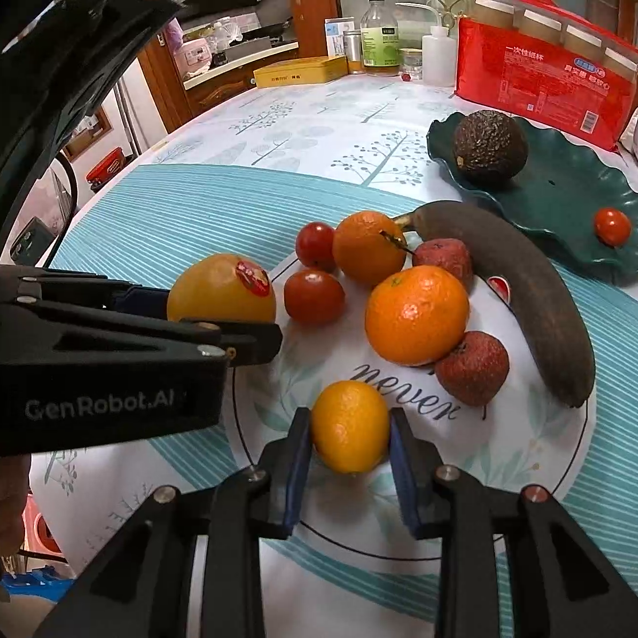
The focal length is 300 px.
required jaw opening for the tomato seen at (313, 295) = 0.030 meters
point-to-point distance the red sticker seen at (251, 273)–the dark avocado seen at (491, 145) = 0.184 meters
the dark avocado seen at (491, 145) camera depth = 0.163 meters
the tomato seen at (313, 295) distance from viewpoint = 0.140 meters
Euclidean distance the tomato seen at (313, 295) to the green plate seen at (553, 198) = 0.220 meters
